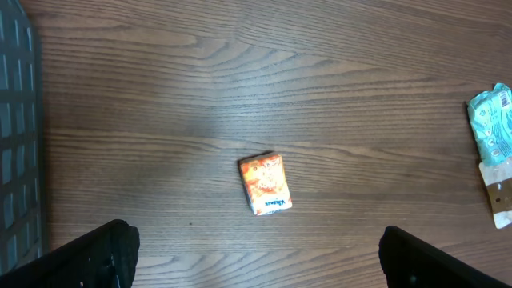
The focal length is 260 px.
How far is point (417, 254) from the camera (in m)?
0.075
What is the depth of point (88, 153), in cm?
30.1
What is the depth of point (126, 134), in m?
0.308
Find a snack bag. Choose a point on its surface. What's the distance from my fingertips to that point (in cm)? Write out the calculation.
Where the fingertips would meet: at (254, 236), depth: about 9.5 cm
Snack bag: at (262, 168), depth: about 32.5 cm
Forward = object depth - fingertip depth = 32.5 - 9.5 = 23.0 cm
Right of the fingertips: about 0.7 cm
Down from the fingertips: about -0.4 cm
Straight-line distance = sqrt(forward^2 + right^2 + down^2) = sqrt(23.0^2 + 0.7^2 + (-0.4)^2) = 23.0 cm
